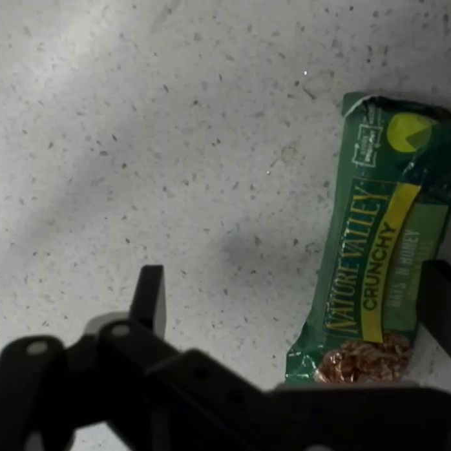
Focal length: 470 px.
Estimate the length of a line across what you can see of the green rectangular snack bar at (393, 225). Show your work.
Actual span ≈ 9.1 cm
Edges: (368, 341), (420, 104)
Span in the image = √((420 − 368)² + (341 − 104)²) = 243 px
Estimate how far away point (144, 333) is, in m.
0.111
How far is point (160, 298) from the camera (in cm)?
14.2
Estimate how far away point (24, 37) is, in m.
0.188
